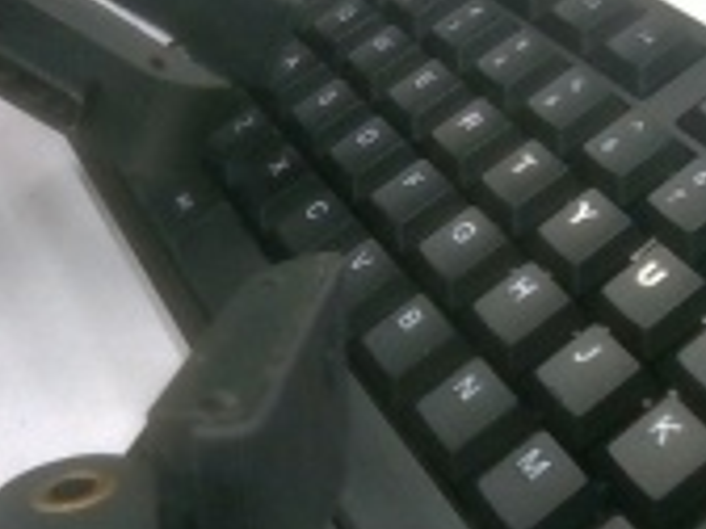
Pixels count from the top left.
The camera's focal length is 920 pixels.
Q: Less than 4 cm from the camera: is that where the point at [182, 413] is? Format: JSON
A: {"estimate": false}
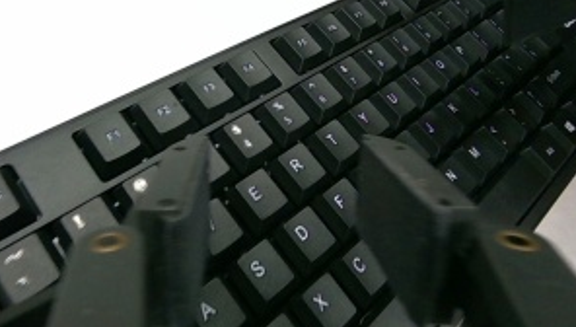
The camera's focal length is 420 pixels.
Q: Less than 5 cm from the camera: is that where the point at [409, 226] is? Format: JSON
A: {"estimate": false}
